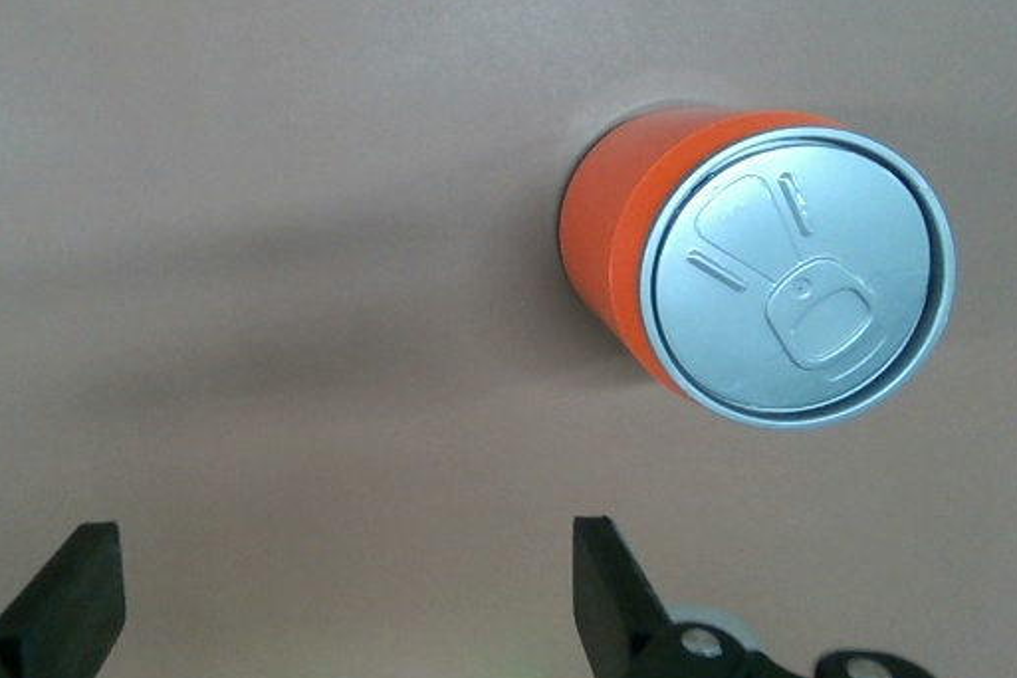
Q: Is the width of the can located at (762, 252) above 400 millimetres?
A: no
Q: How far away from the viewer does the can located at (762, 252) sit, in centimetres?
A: 40.8 centimetres
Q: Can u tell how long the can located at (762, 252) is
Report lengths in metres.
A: 0.247 metres
